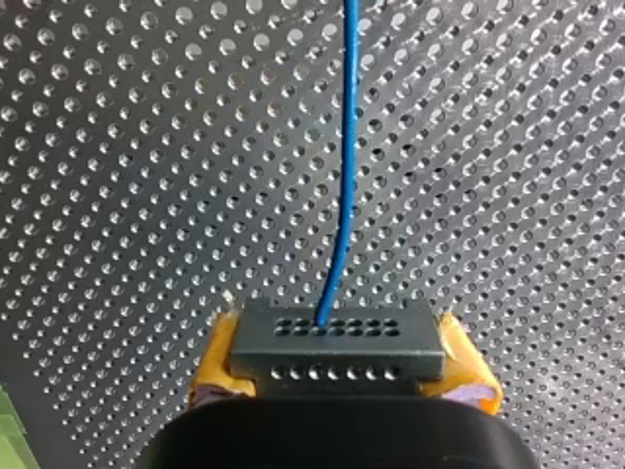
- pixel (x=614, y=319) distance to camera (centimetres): 46.3
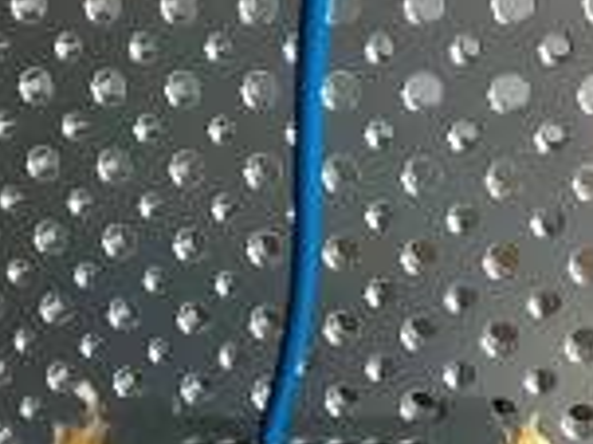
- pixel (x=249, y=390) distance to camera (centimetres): 31.2
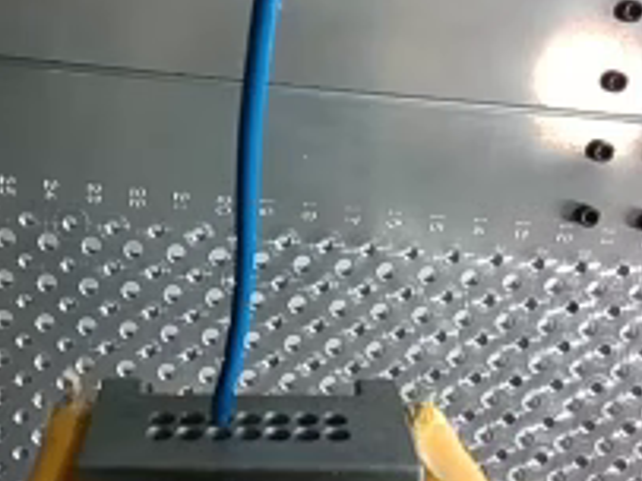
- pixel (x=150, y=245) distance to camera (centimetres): 44.1
